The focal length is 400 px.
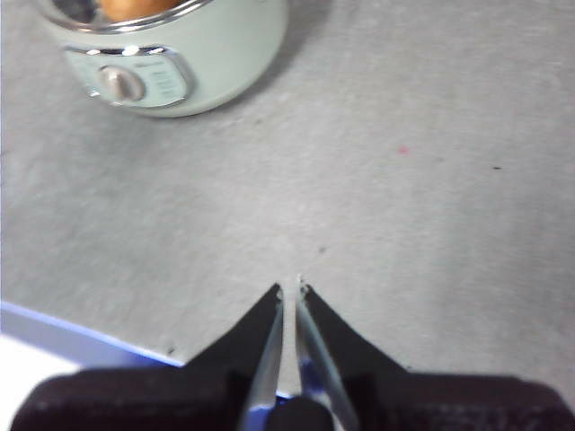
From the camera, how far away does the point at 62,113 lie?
47.8cm

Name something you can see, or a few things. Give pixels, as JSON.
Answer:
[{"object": "potato", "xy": [137, 8]}]

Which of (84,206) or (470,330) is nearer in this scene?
(470,330)

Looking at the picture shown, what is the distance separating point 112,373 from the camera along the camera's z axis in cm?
5.6

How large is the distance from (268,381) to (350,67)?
42.6cm

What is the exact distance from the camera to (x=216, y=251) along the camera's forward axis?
1.294 feet

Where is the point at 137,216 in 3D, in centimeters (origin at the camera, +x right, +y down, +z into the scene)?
(-16.2, 0.3, 41.8)

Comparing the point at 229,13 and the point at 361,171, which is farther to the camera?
the point at 361,171

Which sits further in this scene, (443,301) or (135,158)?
(135,158)

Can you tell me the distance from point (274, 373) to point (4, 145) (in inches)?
19.97

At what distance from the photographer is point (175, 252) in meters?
0.40

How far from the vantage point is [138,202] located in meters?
0.42

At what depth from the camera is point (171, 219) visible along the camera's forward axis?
413 mm

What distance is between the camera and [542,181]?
0.38 m

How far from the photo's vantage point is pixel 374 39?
0.47 metres

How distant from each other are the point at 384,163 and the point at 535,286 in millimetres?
172

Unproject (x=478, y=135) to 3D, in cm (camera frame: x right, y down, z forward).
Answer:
(18.4, -8.0, 40.9)

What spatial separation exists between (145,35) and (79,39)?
58mm
